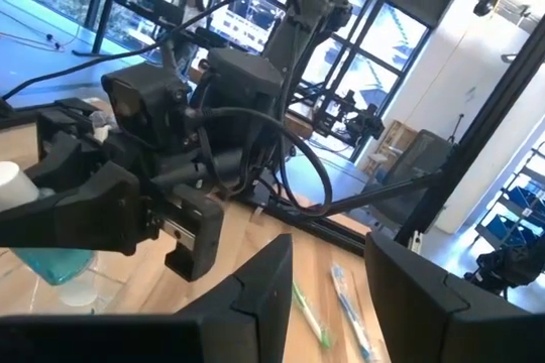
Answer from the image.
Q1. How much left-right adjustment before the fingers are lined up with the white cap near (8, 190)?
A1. 17.5cm to the left

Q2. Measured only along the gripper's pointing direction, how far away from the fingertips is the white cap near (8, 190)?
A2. About 7.1cm

